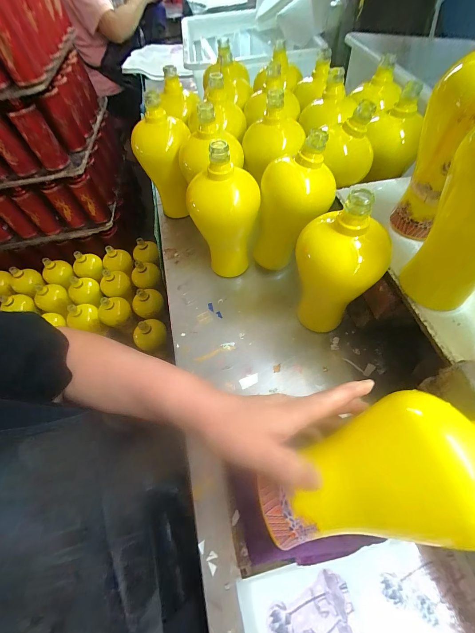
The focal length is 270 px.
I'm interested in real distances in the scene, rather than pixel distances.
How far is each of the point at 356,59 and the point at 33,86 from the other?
83.1cm

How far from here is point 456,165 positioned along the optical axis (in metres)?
0.211

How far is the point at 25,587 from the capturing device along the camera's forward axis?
15.5cm

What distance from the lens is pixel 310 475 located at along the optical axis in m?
0.189

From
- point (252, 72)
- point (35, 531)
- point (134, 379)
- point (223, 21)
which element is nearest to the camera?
point (35, 531)

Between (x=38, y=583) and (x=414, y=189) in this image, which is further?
(x=414, y=189)

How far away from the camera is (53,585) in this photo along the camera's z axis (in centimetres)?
16.5

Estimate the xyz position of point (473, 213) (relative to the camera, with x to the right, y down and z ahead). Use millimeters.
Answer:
(195, -85, 219)

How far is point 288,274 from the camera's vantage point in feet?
1.611

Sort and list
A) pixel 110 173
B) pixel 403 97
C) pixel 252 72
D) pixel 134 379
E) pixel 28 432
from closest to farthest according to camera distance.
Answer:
pixel 28 432 → pixel 134 379 → pixel 403 97 → pixel 252 72 → pixel 110 173

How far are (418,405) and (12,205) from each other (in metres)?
1.292

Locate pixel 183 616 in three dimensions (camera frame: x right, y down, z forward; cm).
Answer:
(-5.5, 30.1, 26.7)

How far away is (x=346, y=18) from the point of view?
0.715 m

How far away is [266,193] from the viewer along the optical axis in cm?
40.6

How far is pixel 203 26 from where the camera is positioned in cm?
80.6

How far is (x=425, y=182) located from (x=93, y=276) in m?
1.090

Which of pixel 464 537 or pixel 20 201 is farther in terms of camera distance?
pixel 20 201

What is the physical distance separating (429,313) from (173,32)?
135.0cm

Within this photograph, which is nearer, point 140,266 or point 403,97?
point 403,97

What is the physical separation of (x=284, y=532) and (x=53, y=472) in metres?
0.187

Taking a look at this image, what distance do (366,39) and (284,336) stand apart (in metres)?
0.704

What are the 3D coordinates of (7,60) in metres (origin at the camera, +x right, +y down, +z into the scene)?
(-0.555, -0.619, 0.644)

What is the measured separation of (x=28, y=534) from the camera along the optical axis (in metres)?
0.172
